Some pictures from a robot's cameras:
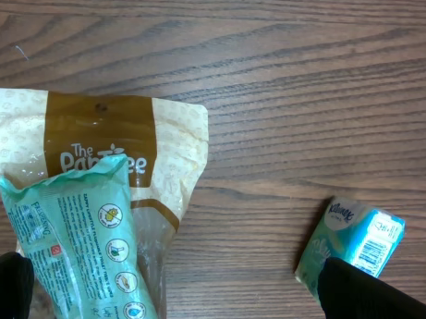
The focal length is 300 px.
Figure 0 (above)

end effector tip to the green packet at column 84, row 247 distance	8.2 cm
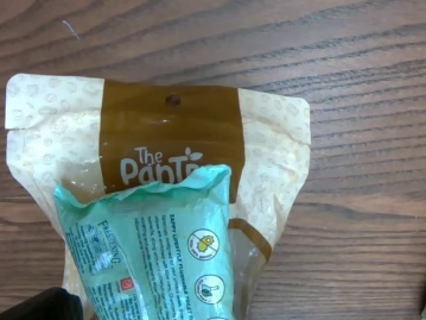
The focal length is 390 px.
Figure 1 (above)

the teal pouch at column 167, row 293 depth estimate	16.0 cm
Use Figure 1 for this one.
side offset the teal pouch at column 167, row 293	left by 3.8 cm
